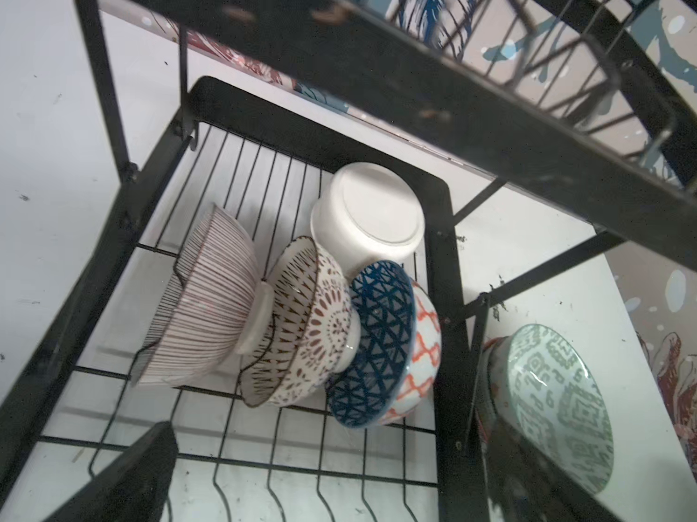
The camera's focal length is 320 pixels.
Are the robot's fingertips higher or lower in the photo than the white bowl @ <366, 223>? lower
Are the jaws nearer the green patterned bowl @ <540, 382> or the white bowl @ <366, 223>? the white bowl
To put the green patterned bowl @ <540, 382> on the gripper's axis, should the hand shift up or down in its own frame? down
